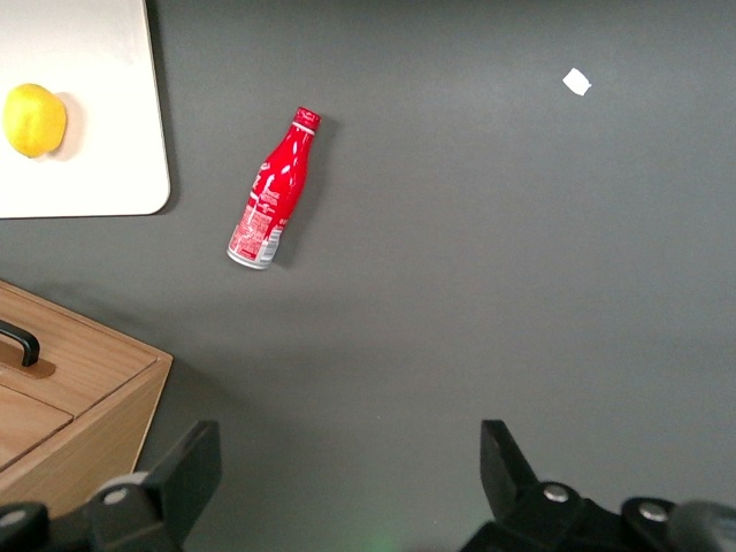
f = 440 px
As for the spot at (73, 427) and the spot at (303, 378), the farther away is the spot at (303, 378).
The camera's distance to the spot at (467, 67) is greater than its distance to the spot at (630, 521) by 15.7 inches.
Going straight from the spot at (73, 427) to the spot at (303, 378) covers 10.0 inches.
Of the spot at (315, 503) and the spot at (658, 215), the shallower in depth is the spot at (658, 215).
